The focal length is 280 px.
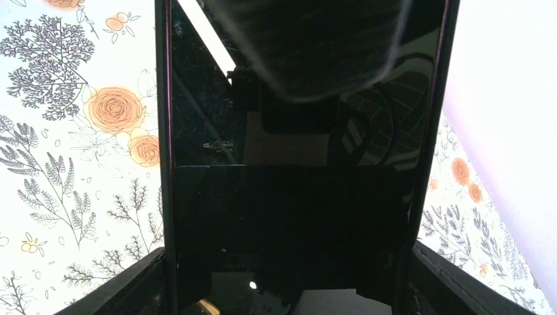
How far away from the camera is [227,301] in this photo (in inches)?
3.49

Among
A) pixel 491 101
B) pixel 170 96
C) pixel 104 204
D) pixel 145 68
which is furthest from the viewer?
pixel 491 101

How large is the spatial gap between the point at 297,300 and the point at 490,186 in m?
0.454

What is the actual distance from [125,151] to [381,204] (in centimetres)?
20.8

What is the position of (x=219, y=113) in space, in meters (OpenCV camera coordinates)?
(-0.016, -0.012, 0.075)

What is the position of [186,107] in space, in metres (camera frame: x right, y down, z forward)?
(-0.024, -0.014, 0.074)

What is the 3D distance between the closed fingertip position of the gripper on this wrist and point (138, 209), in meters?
0.166

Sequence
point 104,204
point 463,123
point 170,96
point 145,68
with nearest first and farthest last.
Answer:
point 170,96, point 104,204, point 145,68, point 463,123

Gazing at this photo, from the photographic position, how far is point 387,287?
0.291ft

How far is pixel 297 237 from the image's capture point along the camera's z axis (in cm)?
8.4

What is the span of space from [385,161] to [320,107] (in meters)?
0.024

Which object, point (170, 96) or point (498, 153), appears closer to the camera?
point (170, 96)

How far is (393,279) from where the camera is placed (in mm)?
88

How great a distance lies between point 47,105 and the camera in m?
0.207

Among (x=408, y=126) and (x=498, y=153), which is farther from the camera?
(x=498, y=153)

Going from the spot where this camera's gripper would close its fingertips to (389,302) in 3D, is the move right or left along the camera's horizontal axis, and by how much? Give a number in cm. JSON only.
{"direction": "right", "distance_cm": 3.3}

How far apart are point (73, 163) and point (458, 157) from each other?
1.511 ft

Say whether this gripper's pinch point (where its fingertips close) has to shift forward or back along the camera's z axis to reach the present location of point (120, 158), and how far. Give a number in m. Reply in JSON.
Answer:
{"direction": "forward", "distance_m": 0.125}

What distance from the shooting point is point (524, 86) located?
33.5 cm

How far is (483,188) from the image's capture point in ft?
1.375

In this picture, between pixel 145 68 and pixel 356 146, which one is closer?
pixel 356 146

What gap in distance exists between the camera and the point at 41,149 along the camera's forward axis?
200 mm

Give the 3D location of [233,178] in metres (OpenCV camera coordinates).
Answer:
(-0.013, 0.005, 0.079)

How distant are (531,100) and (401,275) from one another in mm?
379

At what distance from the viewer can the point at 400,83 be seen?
7.4cm

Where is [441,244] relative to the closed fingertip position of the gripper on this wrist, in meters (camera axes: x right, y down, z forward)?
(0.204, 0.073, 0.260)

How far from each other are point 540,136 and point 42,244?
515mm
